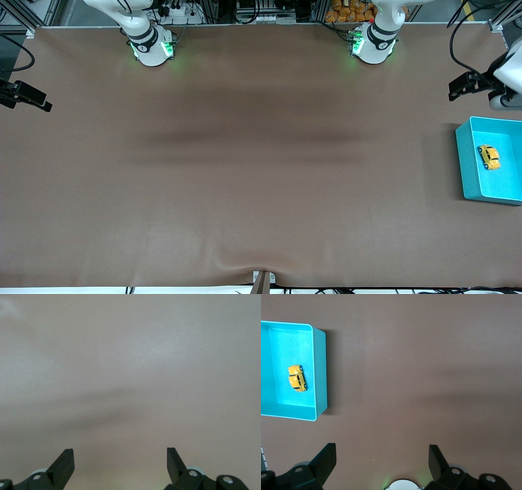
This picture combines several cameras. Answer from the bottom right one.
1. Check the length of the car @ (297, 378). Give it in cm. Leave out the unit.
10.1
